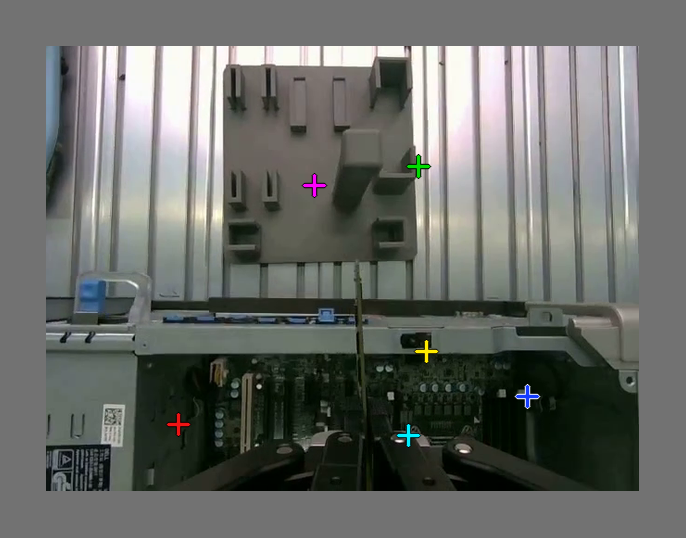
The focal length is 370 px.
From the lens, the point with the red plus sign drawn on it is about 29.6 cm away.
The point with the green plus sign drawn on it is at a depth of 41.4 cm.
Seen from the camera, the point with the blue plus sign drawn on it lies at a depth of 38.4 cm.
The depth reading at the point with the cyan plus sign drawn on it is 11.7 cm.
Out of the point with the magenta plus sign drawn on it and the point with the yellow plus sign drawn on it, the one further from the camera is the point with the magenta plus sign drawn on it.
